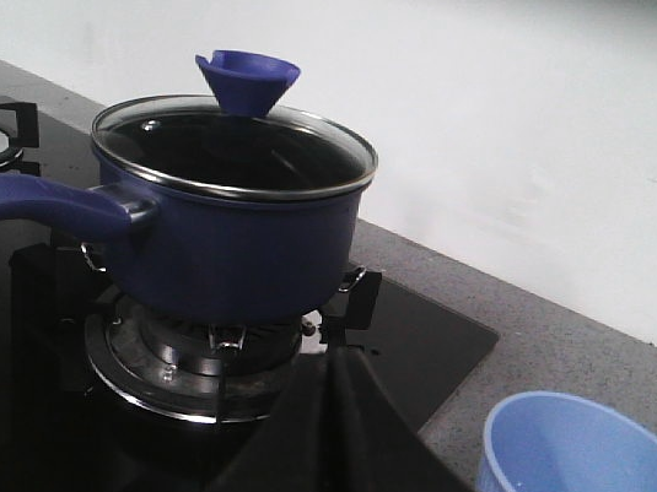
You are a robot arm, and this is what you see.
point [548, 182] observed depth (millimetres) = 530
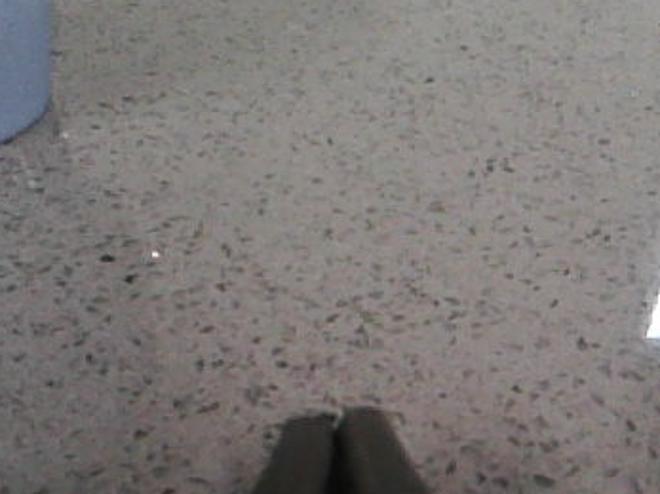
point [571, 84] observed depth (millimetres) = 268
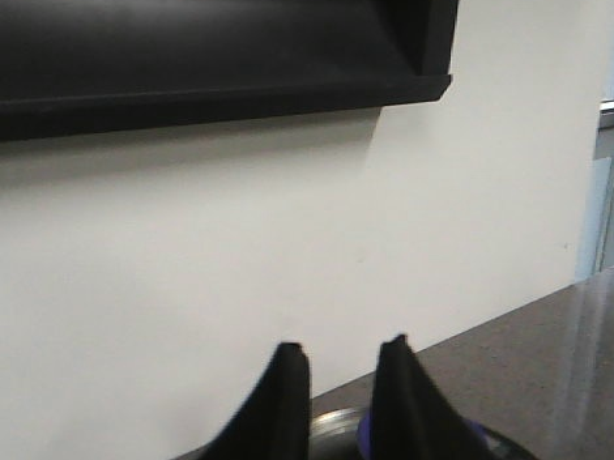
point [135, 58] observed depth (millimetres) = 371
